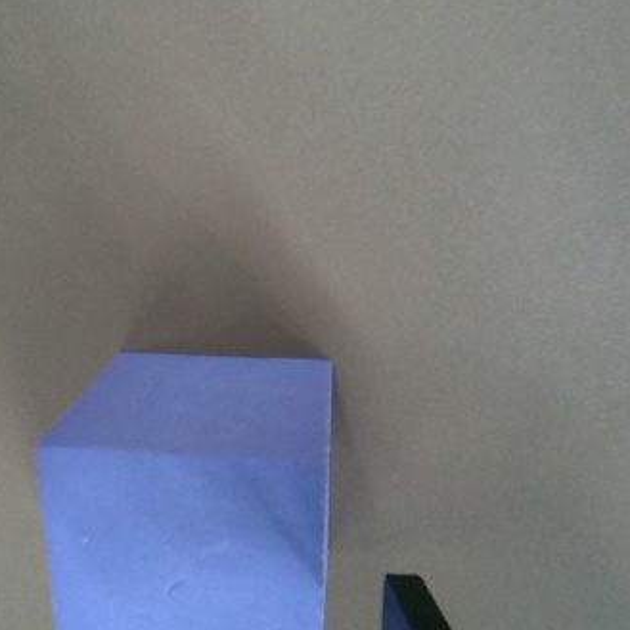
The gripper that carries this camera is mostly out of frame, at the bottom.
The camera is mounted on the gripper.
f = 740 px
- Camera-to-blue block range? Roughly is fine.
- 141 millimeters
- Relative to the claw's center line in the wrist camera, how far up or down is the blue block? Roughly is fine.
- 39 millimeters up
- distance left right from fingers to the blue block? Roughly is fine.
- 6 millimeters to the right
